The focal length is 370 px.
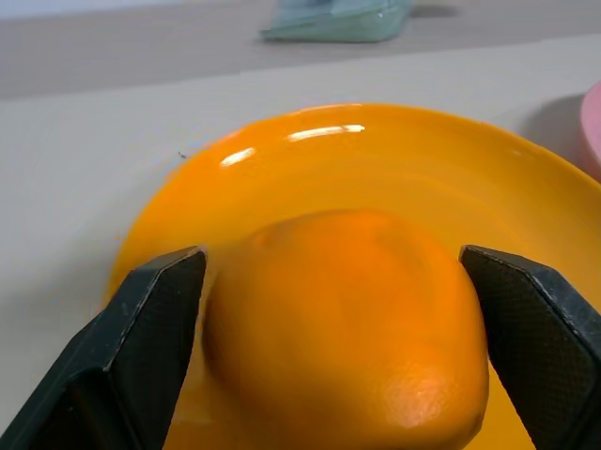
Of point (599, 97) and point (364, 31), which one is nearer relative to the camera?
point (599, 97)

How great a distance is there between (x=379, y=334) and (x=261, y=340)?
0.075 feet

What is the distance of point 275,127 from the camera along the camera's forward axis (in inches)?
7.56

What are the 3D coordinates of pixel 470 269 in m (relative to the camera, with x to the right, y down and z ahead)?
(0.043, 0.011, 0.094)

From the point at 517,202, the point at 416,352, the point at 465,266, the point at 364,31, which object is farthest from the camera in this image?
the point at 364,31

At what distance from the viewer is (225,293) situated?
0.270ft

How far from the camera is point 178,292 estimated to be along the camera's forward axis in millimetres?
82

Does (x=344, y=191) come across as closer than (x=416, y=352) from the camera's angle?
No

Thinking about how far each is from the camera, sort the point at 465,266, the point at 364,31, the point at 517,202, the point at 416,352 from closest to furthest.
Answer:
the point at 416,352
the point at 465,266
the point at 517,202
the point at 364,31

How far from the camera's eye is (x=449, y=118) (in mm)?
190

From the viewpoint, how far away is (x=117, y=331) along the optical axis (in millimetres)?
61

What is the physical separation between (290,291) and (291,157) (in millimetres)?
129

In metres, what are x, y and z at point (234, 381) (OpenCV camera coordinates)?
(-0.013, 0.031, 0.073)

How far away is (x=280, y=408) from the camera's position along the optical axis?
67 millimetres

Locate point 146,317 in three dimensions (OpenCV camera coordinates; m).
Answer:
(-0.028, 0.017, 0.067)

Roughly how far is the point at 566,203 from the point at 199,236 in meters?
0.161

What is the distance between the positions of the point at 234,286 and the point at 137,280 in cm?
2.0

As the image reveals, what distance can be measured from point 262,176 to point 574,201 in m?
0.141

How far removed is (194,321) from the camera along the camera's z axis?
91mm

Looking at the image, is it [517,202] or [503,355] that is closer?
[503,355]

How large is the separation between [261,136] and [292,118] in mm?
19

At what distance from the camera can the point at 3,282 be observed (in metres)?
0.153

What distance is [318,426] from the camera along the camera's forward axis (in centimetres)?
6.4
